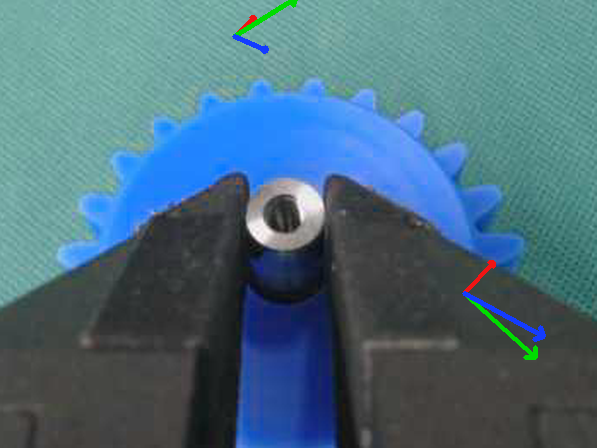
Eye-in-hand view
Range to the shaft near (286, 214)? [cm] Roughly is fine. 15 cm.
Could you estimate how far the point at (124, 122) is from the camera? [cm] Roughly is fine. 23 cm.
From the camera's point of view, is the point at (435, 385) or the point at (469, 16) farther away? The point at (469, 16).
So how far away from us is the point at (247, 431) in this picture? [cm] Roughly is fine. 16 cm.
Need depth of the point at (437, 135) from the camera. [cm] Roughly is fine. 23 cm.
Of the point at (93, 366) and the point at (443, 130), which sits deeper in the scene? The point at (443, 130).
